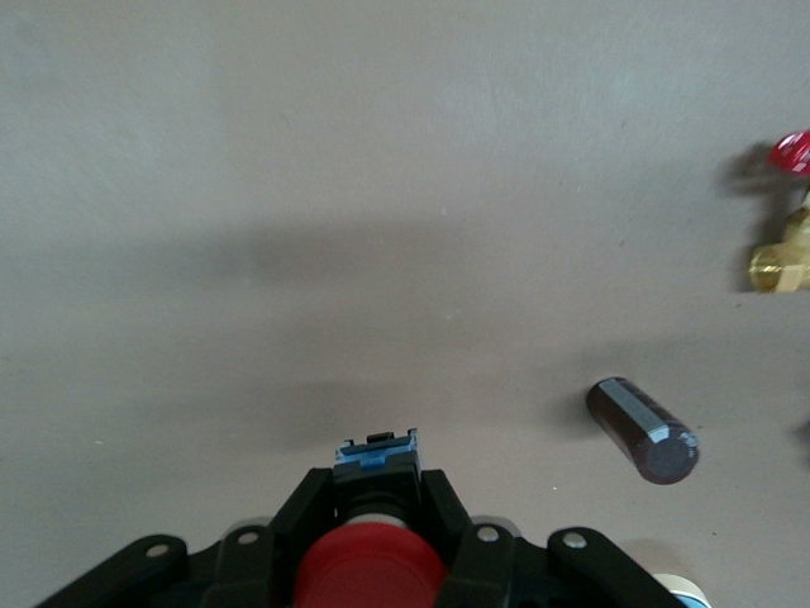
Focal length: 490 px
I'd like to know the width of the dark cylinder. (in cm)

2.7cm

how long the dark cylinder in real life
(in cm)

6.4cm

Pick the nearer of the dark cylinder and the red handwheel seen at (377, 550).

the red handwheel

